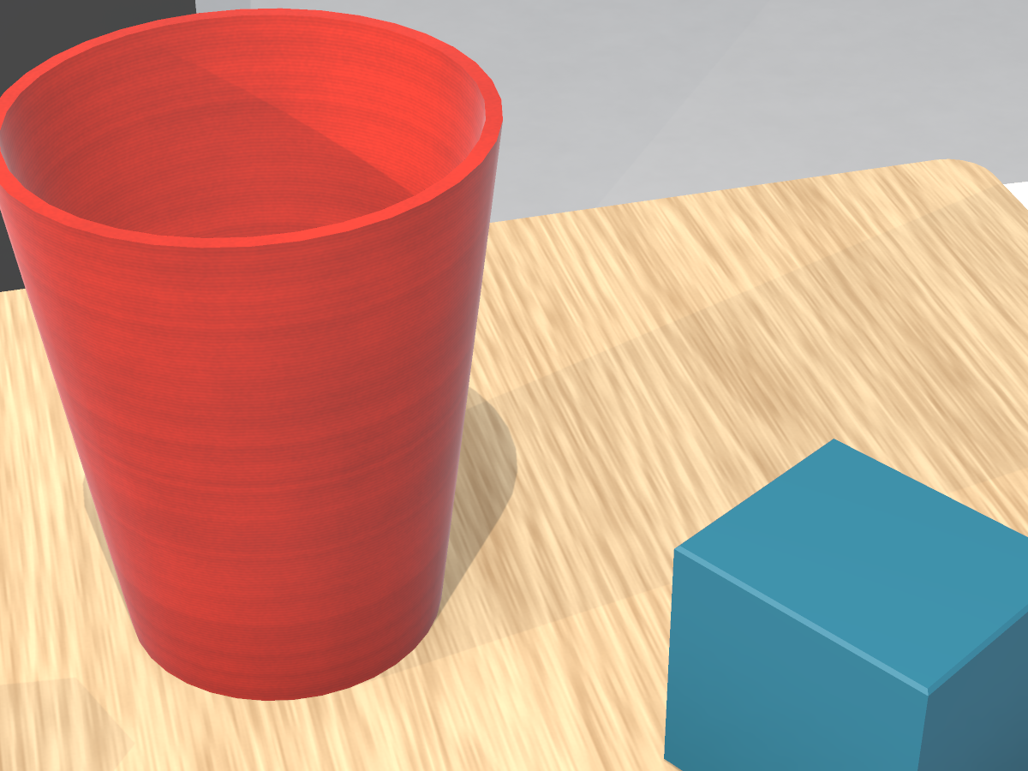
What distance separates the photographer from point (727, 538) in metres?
0.36

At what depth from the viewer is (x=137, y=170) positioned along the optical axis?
1.318 feet

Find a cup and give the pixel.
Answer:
(261, 353)

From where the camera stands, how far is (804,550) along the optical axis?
35.5 centimetres

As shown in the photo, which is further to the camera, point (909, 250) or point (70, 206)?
point (909, 250)

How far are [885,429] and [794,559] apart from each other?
12.6cm

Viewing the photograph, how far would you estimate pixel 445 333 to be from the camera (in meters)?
0.36

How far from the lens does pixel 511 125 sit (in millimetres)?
2409

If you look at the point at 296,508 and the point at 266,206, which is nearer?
the point at 296,508

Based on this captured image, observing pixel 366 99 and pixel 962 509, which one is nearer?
pixel 962 509

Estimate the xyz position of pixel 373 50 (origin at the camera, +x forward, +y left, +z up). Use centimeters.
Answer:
(39.6, 2.7, 6.4)

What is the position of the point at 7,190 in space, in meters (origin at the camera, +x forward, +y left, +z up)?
(0.342, 0.083, 0.032)

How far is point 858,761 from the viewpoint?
13.57 inches

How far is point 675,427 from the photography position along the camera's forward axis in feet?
1.55

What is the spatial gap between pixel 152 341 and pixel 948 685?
0.14 metres

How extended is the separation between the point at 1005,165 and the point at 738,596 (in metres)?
2.06

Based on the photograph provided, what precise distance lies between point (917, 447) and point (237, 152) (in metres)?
0.17

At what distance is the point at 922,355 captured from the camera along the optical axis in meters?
0.50
